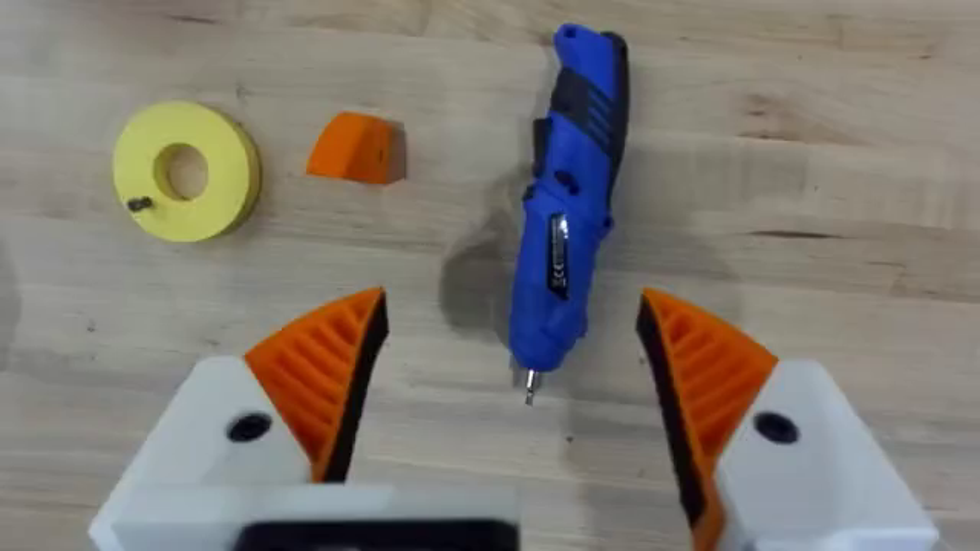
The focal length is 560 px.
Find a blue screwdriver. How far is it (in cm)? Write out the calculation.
Pixel: (579, 135)
Edges: (538, 387), (595, 32)
Size in the image = √((595 - 538)² + (387 - 32)²) = 360 px
True size ≈ 22.0 cm
Depth = focal length · true size / size in the image = 560 · 22.0 / 360 = 34.2 cm
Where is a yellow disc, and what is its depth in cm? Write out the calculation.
Pixel: (172, 124)
Edges: (114, 171), (259, 171)
Size in the image = 259 - 114 = 145 px
True size ≈ 9.2 cm
Depth = focal length · true size / size in the image = 560 · 9.2 / 145 = 35.5 cm
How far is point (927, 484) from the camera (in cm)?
37.8
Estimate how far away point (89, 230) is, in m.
0.379
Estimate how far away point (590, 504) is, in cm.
38.8
